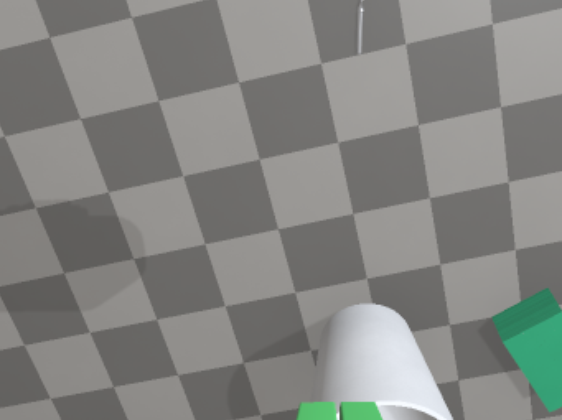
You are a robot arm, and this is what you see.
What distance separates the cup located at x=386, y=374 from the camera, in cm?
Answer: 37.7 cm
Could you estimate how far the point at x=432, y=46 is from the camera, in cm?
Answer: 39.0 cm
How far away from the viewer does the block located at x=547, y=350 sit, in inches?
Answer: 17.3 in
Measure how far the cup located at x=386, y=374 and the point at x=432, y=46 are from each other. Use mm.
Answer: 181 mm
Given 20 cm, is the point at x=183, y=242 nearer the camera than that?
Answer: no
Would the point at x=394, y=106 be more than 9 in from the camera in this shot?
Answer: yes
